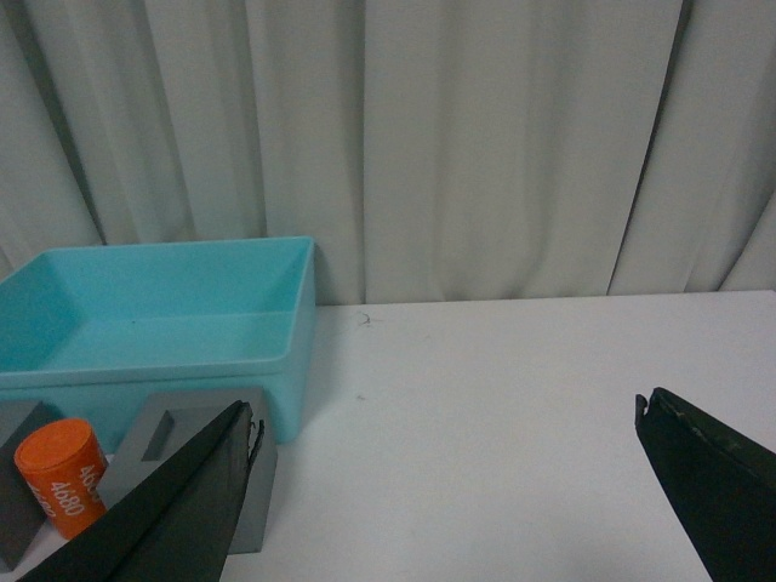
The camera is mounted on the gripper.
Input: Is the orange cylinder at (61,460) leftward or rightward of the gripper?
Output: Pretty sure it's left.
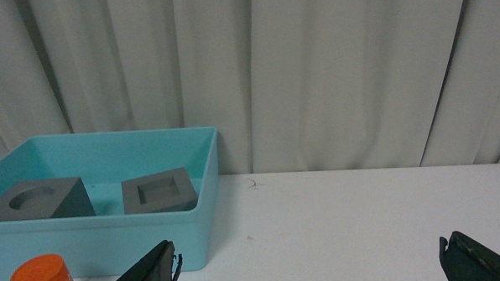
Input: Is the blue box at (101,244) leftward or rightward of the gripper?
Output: Pretty sure it's left.
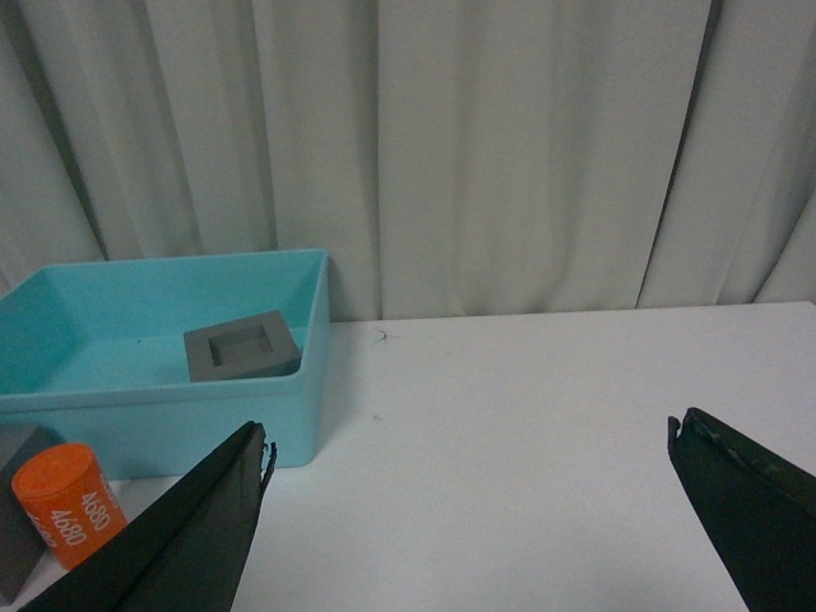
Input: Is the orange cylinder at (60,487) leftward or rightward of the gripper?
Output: Pretty sure it's left.
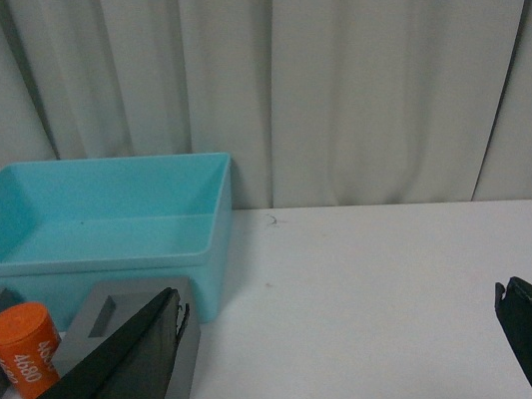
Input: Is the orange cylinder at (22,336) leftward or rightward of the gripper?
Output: Pretty sure it's left.
